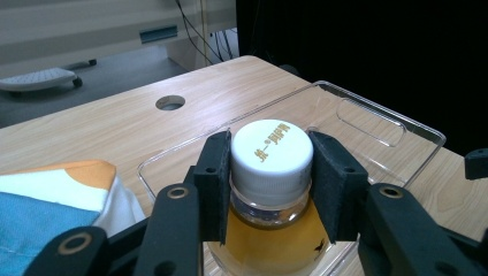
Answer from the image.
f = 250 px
4 cm: is the white cap @ (x=272, y=148) wider than that? -> no
I'd like the distance from the camera to the bottle @ (x=276, y=242). Use cm. Just the number. -> 8.2
Quick check: how far is the white cap @ (x=272, y=148) from the bottle @ (x=276, y=242)? Use cm. Just the number. -> 3.1
